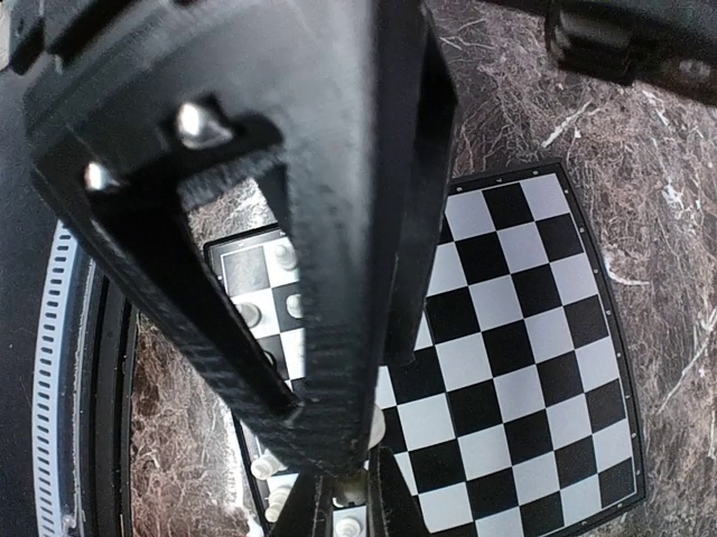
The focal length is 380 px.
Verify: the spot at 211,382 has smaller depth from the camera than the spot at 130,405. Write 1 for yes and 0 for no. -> 1
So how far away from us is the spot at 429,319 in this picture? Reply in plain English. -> The range from the camera to the spot at 429,319 is 24.3 centimeters.
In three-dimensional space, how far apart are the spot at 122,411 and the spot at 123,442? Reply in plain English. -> The distance of the spot at 122,411 from the spot at 123,442 is about 2.7 centimeters.
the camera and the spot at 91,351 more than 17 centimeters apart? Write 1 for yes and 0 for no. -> 1
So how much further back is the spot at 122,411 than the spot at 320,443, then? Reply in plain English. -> The depth of the spot at 122,411 exceeds that of the spot at 320,443 by 20.0 centimeters.
